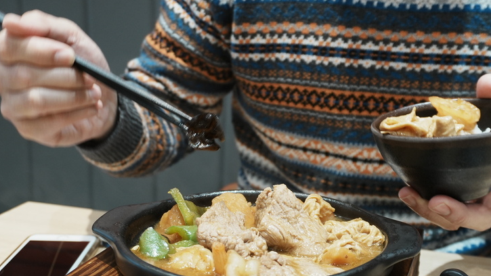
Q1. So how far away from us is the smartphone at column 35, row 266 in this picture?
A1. Around 61.9 centimeters

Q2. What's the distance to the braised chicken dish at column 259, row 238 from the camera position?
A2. Around 53.1 centimeters

